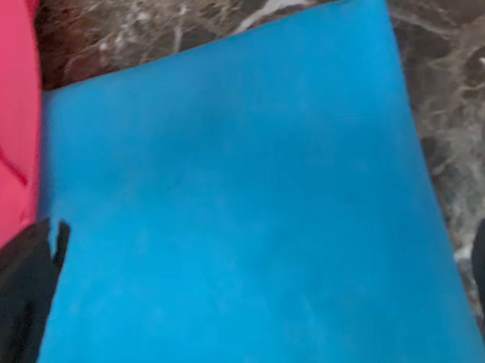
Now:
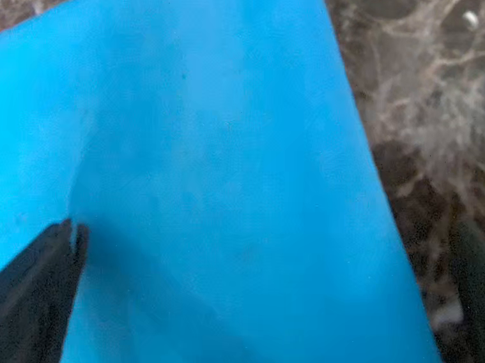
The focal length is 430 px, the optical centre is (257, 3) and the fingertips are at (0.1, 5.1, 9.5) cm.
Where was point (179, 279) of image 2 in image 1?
[292, 239]
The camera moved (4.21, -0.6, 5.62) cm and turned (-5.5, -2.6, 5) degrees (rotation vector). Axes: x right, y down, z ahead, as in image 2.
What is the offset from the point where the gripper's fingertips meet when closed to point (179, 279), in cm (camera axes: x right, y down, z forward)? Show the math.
Match in image 1: (292, 239)
Lens distortion: small
Without the rotation = (292, 239) rotated by (5.5, 2.6, -5) degrees = (328, 184)
Disparity in x = 328 - 179 = 149 px
Pixels from centre = 328 - 257 = 71 px
Depth = (focal length * move right - pixels from centre * move ahead) / disparity = (430 * 4.21 - 71 * 5.62) / 149 = (1810.3 - 399.02) / 149 = 1411.28 / 149 = 9.5 cm
Right of the camera: about -1.7 cm
Down from the camera: about 5.7 cm
From the fingertips = (right, down, depth) - fingertips = (-1.7, 5.7, 9.5) - (0.1, 5.1, 9.5) = (-1.8, 0.6, 0.0) cm
Between the fingers? yes
